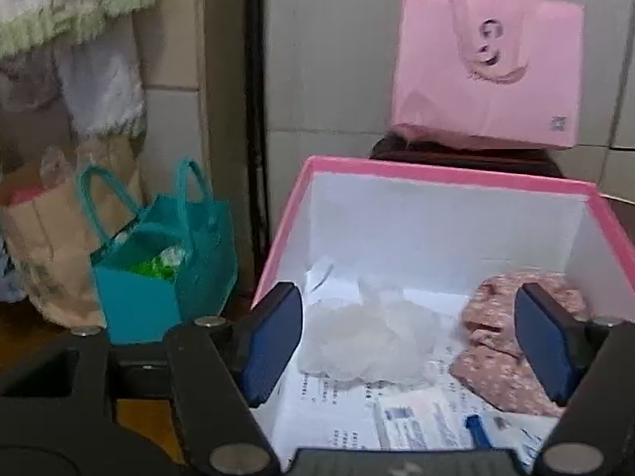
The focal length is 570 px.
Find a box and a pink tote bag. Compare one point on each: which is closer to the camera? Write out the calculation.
Box: pixel (559, 232), depth ~ 39.6 cm
Pink tote bag: pixel (488, 74), depth ~ 92.0 cm
Depths: 39.6 < 92.0
Closer: box
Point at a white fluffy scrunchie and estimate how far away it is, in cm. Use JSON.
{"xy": [370, 340], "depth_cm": 32.3}
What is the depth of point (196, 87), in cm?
114.4
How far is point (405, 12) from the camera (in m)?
0.922
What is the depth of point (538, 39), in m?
0.919
